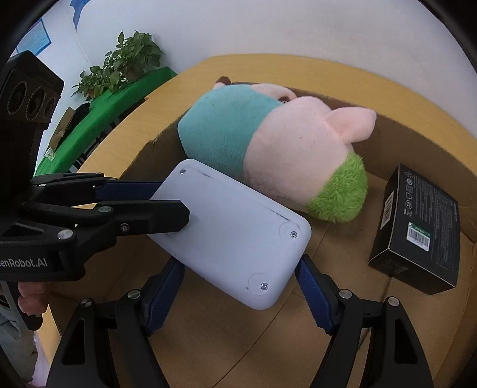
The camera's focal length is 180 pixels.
From what you can see on screen, is the white case near (241,240) up or down from the cardboard box near (211,341)?
Answer: Up.
Is the white case near (241,240) too broad to fit between fingers with a 3 cm opening? Reply YES or NO.
Answer: YES.
